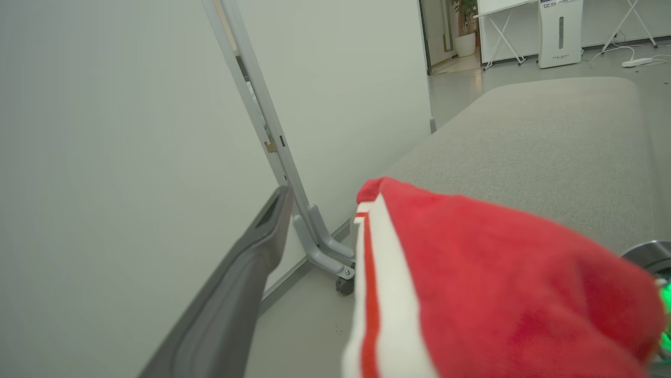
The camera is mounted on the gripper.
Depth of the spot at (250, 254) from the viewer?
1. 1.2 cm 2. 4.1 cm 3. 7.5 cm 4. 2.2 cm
3. 7.5 cm
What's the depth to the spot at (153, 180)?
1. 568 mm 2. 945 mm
1. 568 mm
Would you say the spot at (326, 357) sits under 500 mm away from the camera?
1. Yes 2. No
2. No
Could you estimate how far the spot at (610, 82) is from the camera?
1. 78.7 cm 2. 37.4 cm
1. 78.7 cm
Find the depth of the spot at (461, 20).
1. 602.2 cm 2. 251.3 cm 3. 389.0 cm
3. 389.0 cm
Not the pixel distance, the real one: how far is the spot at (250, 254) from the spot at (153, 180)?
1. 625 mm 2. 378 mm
1. 625 mm
